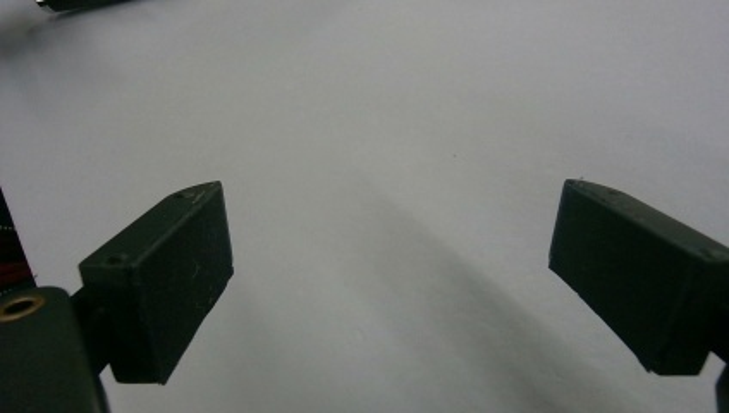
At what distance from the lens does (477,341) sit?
130 millimetres

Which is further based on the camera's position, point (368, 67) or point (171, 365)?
point (368, 67)

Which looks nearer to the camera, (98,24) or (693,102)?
(693,102)

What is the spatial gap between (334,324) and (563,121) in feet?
0.43

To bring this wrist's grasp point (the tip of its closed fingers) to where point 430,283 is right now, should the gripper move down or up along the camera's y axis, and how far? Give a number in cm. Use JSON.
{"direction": "down", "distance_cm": 2.3}

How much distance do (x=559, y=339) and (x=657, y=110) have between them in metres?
0.11

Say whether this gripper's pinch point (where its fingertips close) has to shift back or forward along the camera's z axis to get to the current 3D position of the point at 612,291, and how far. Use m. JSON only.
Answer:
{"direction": "back", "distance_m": 0.035}

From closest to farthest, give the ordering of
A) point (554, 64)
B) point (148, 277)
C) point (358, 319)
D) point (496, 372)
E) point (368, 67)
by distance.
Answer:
point (148, 277)
point (496, 372)
point (358, 319)
point (554, 64)
point (368, 67)

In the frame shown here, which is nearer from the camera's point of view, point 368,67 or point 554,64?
point 554,64

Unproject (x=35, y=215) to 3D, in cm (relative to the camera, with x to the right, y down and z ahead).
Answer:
(-19.3, 0.6, 21.8)

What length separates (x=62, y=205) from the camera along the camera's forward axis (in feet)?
0.71

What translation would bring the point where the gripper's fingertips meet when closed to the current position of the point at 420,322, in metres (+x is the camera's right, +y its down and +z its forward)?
(0.012, 0.036, 0.025)

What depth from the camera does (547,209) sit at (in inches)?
5.80

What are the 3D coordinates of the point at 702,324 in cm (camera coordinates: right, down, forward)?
(5.7, 2.0, 6.2)

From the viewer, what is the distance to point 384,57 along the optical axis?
0.21 meters

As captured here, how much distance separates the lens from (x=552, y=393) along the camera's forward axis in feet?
0.38

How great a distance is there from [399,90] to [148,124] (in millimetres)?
160

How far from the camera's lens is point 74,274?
0.617 feet

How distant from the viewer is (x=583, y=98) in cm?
16.9

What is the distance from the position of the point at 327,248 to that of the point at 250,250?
3.7cm

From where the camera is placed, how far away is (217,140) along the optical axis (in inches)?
8.39

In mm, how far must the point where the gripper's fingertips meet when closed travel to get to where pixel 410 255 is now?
43

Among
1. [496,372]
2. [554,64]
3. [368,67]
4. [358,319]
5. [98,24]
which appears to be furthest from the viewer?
[98,24]

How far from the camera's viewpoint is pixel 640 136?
0.503 feet

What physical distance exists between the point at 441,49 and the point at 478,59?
23mm

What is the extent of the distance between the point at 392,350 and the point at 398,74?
143 millimetres

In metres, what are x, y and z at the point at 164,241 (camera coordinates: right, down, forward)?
(-0.037, 0.007, 0.070)
